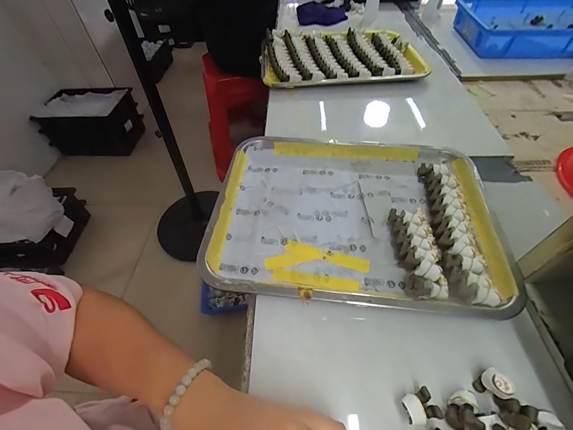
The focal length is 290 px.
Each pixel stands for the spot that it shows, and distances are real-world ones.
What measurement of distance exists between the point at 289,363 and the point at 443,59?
736 mm

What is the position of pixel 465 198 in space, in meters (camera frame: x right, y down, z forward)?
(0.243, -0.023, 0.388)

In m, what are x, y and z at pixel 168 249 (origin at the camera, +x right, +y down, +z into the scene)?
(-0.531, 0.156, 1.285)

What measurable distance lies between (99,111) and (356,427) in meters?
1.931

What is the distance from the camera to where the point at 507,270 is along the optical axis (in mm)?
311

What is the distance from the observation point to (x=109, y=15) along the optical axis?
669mm

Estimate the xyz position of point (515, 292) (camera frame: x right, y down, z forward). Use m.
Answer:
(0.235, 0.080, 0.294)

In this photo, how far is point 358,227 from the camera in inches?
14.53

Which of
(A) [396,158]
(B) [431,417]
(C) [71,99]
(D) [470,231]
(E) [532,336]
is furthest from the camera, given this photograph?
(C) [71,99]

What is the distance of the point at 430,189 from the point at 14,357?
0.437m

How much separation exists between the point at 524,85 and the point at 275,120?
0.528m

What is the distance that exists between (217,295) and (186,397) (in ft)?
3.037

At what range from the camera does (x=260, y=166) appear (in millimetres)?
445

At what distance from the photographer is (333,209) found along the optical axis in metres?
0.389

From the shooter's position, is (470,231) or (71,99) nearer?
(470,231)

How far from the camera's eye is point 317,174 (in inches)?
16.85

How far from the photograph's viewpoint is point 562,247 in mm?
259

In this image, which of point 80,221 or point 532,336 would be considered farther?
point 80,221

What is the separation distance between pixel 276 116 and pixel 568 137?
0.527 m

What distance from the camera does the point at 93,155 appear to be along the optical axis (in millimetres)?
1791

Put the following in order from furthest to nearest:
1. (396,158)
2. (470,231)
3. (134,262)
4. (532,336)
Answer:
(134,262) > (396,158) > (470,231) > (532,336)

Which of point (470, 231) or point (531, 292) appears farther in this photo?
point (470, 231)

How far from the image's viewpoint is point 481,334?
11.18 inches
